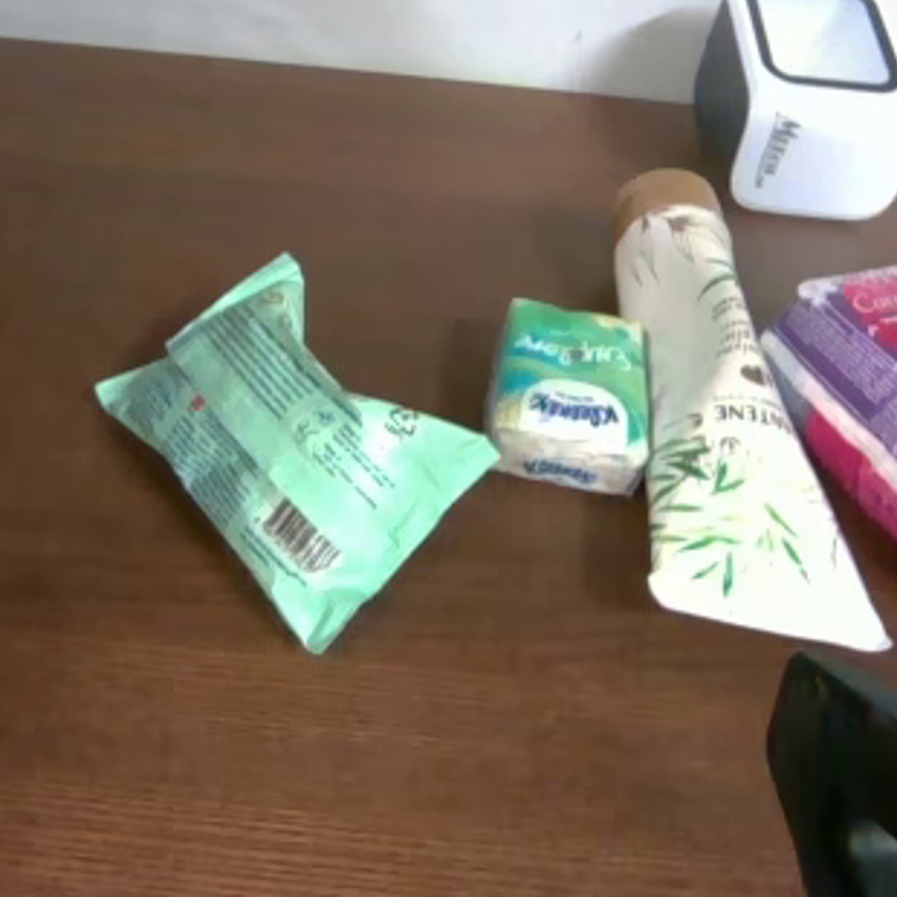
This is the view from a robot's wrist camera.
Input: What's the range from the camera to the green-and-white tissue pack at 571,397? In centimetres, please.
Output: 32.4 centimetres
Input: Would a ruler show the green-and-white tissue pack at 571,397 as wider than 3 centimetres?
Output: Yes
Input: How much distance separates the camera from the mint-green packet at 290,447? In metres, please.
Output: 0.279 metres
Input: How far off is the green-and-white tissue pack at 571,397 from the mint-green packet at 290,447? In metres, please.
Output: 0.106 metres
